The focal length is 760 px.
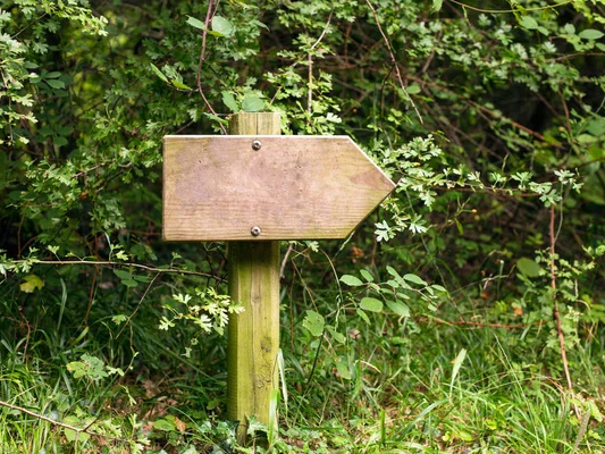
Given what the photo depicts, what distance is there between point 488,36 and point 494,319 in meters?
1.63

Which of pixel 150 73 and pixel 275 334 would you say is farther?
pixel 150 73

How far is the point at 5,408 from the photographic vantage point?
9.07ft

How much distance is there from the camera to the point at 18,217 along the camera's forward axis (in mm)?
4270

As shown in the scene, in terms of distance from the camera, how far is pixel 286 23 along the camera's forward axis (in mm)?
3207

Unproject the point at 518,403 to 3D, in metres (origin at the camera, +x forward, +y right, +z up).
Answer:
(3.10, 0.88, -0.72)

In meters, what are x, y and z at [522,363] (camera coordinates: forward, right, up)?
(3.46, 1.00, -0.62)

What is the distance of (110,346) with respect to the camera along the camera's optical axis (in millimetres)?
3247

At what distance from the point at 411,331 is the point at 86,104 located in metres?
2.26

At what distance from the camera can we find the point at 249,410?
2.57 m

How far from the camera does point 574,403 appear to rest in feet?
9.87

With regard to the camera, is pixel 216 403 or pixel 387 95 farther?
pixel 387 95

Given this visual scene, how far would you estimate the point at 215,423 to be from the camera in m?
2.90

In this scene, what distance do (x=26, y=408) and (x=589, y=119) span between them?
10.9 ft

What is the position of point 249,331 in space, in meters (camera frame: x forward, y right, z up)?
(2.52, -0.18, -0.35)

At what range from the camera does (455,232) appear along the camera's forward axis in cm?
532

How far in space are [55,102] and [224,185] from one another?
211 cm

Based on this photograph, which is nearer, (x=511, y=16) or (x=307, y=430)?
(x=307, y=430)

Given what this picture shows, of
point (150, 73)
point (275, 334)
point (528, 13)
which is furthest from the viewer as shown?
point (528, 13)

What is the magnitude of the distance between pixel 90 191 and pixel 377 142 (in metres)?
1.17

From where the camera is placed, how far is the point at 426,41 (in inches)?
138

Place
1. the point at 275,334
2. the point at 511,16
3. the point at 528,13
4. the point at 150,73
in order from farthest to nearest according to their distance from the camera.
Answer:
1. the point at 511,16
2. the point at 528,13
3. the point at 150,73
4. the point at 275,334

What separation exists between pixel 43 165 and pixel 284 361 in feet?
4.15
